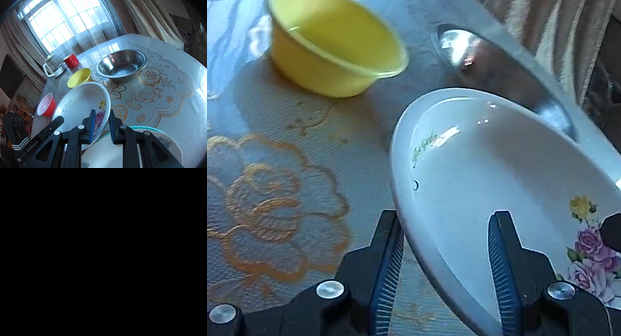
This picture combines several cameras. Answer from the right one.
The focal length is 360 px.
Distance (the steel bowl @ (497, 74), point (490, 88)):
0.7 in.
distant one of the steel bowl @ (497, 74), point (577, 97):
Point (577, 97).
point (317, 296) distance from viewpoint:
3.1 in.
distance from camera to point (507, 132):
7.2 in.
distance point (577, 97) to point (604, 253):
63.7 in.
farther of point (490, 88) and point (558, 260):
Point (490, 88).
